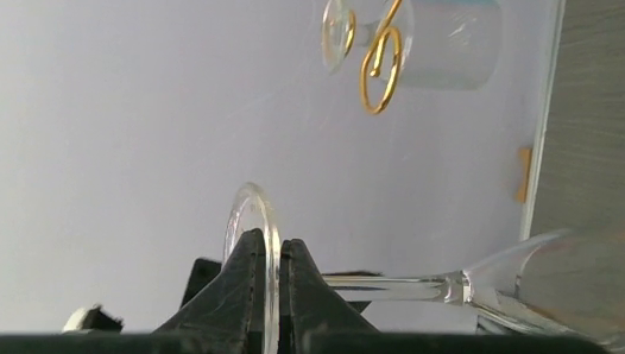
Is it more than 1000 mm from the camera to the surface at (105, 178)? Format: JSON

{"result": false}

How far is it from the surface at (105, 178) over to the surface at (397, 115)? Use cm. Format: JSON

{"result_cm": 39.0}

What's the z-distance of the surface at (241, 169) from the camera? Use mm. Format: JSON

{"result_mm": 664}

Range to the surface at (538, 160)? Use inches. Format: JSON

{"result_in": 26.8}

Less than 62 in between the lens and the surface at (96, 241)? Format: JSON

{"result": true}

